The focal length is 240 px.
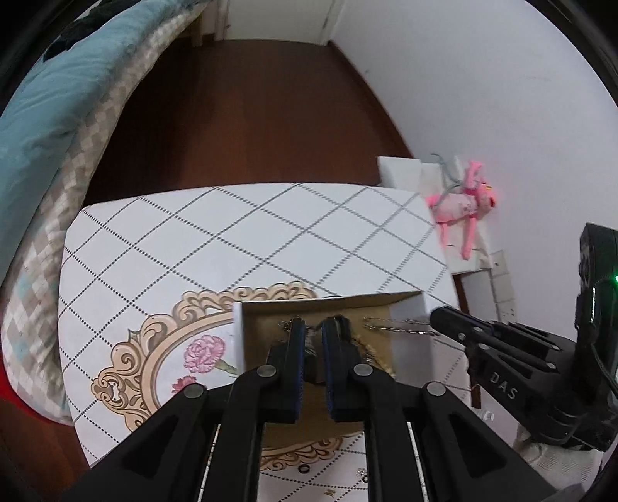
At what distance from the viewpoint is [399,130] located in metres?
0.984

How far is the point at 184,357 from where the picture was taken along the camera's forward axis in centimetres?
20.2

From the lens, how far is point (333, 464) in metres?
0.199

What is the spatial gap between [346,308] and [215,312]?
0.457 ft

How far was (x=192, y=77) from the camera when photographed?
35.88 inches

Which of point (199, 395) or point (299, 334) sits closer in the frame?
point (199, 395)

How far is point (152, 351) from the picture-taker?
0.193 meters

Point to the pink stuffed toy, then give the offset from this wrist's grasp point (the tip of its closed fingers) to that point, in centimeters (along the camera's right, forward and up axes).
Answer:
[460, 209], offset (47.4, 50.1, 20.4)

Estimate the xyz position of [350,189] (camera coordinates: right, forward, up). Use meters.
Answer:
(0.056, 0.317, 0.102)

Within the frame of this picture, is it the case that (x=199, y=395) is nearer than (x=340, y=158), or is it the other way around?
(x=199, y=395)

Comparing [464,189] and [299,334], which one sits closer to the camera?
[299,334]

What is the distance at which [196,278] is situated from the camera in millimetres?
230

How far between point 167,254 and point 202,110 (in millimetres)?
993

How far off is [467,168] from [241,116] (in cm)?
94.8

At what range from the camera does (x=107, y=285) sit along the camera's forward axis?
0.196 meters

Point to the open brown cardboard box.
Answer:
(328, 305)

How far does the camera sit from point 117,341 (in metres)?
0.183

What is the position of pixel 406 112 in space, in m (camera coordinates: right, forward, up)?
(0.457, 0.894, 0.714)

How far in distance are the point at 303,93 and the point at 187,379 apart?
4.387ft
